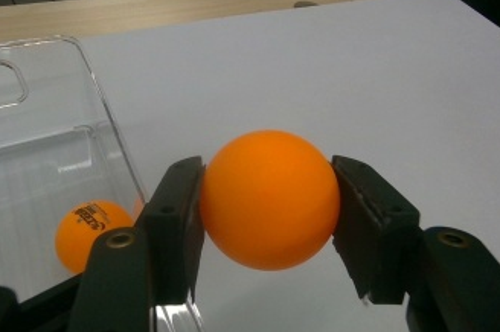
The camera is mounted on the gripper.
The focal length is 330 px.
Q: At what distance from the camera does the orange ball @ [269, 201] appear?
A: The depth is 7.1 cm.
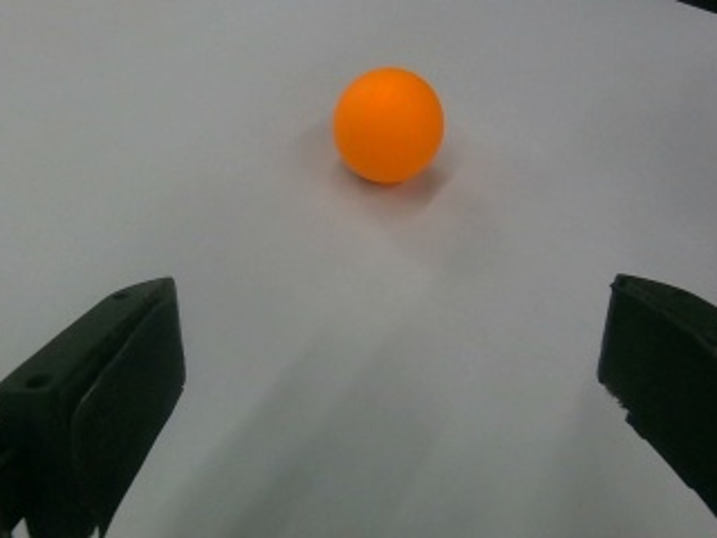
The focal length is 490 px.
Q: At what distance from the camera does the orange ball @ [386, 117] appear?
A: The depth is 15.9 cm.
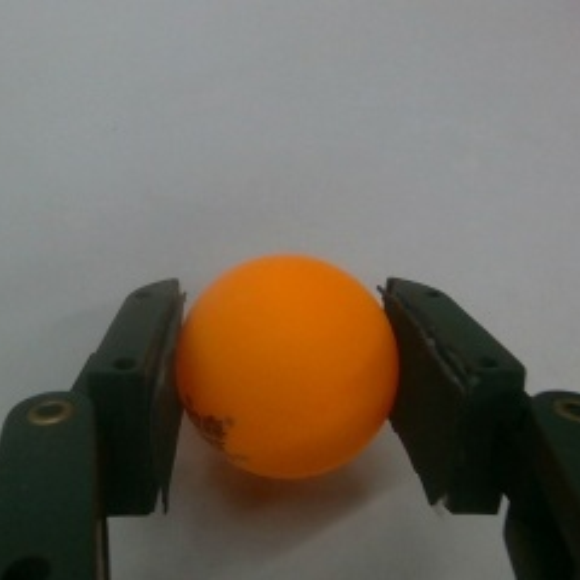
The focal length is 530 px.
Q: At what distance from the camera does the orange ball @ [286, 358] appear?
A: The depth is 7.3 cm.
